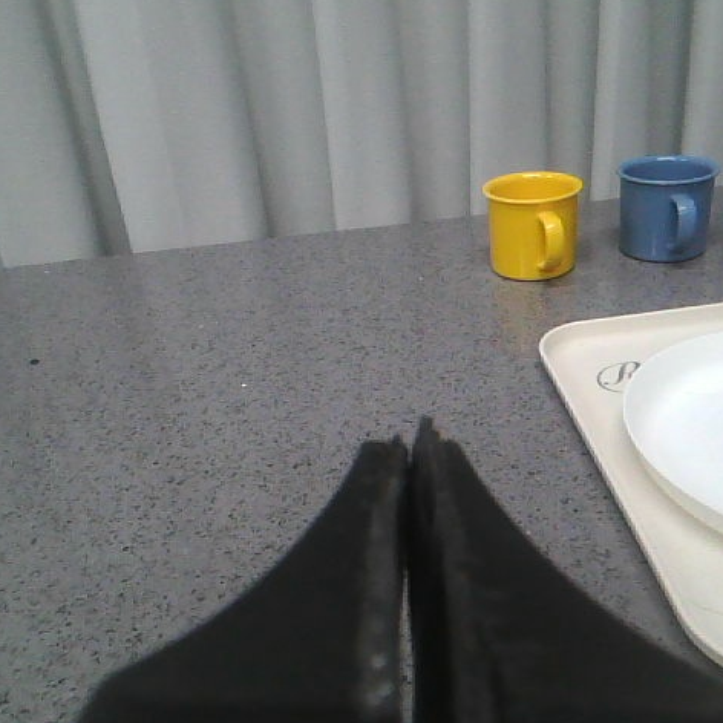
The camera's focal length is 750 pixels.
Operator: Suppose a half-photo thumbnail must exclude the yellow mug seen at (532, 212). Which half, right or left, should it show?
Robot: Left.
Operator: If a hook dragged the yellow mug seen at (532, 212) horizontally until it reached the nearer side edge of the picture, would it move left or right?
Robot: Right.
